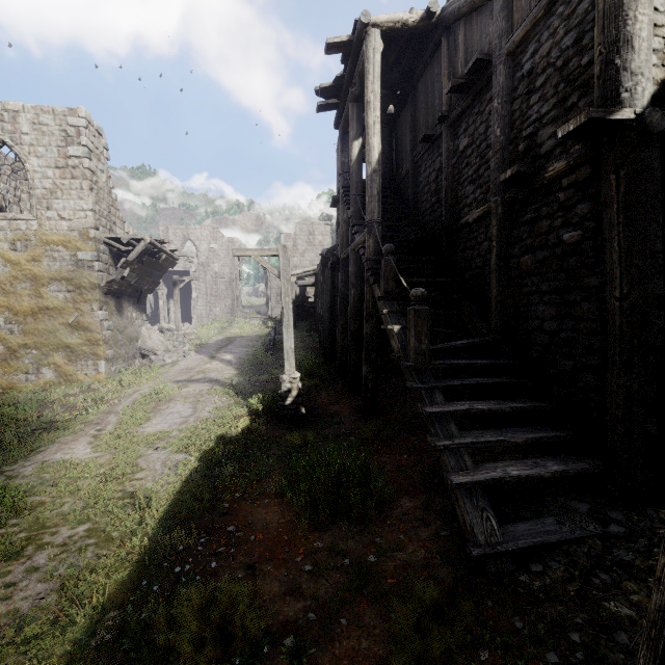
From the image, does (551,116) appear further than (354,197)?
No

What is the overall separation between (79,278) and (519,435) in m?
16.4

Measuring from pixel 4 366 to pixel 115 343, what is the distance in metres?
3.86

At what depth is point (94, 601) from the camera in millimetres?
3508

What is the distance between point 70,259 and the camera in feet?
45.1

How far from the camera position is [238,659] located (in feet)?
9.70

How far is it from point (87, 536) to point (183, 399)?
6.75 meters

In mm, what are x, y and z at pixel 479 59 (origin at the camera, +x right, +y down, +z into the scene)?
(3045, -5649, 6887)

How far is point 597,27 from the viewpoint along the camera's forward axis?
444cm

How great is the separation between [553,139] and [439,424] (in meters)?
4.98

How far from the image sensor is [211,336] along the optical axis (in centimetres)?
2686

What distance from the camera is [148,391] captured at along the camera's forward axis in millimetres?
11453

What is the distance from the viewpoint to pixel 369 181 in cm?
891

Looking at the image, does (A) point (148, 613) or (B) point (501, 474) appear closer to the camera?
(A) point (148, 613)

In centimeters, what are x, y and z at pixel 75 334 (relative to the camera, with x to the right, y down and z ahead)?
(-1074, 7, 1388)

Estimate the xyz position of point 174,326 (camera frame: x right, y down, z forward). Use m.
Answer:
(-14.01, -0.51, 29.41)

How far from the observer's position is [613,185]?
168 inches

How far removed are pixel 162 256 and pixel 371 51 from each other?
529 inches

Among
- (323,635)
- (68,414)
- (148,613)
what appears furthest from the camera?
(68,414)

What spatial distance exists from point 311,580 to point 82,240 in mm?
15678

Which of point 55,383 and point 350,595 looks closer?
point 350,595

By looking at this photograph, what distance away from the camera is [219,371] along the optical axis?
15133 mm

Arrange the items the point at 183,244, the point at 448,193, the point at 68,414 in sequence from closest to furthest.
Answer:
the point at 448,193
the point at 68,414
the point at 183,244
